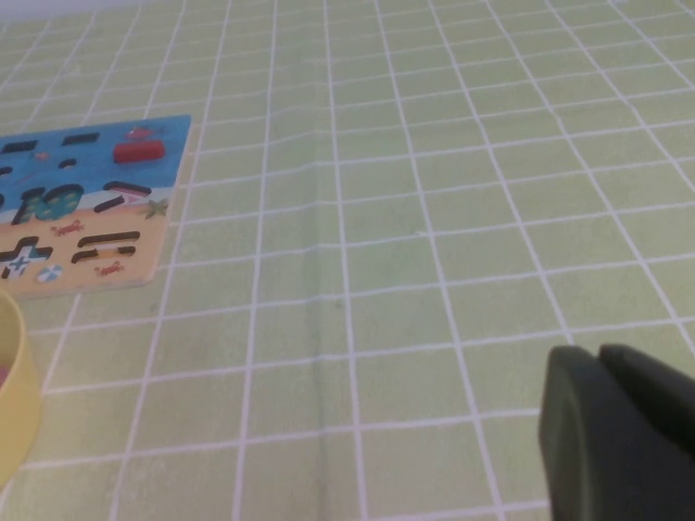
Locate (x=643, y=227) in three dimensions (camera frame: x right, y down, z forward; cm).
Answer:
(15.8, -2.1, 34.3)

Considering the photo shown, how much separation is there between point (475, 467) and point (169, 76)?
1.417ft

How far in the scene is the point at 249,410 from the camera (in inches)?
11.19

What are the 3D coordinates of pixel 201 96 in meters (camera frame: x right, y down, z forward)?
(-0.108, -0.136, 0.521)

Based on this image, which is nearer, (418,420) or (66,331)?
(418,420)

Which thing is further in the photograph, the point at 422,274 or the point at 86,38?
the point at 86,38

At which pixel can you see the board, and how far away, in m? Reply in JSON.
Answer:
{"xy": [88, 207], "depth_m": 0.410}

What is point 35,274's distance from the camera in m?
0.367

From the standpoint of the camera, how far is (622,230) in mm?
343

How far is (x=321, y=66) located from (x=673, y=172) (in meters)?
0.282

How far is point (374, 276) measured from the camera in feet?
1.113

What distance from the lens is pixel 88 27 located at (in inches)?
26.24

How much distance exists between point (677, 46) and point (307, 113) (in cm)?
27.6

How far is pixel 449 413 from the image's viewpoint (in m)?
0.271

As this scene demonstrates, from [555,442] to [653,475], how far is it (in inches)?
1.55

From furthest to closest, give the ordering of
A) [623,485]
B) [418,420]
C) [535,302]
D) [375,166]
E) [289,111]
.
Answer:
[289,111], [375,166], [535,302], [418,420], [623,485]

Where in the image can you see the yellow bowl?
(13,392)

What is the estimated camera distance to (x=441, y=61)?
0.517m

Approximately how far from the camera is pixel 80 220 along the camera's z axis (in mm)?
401
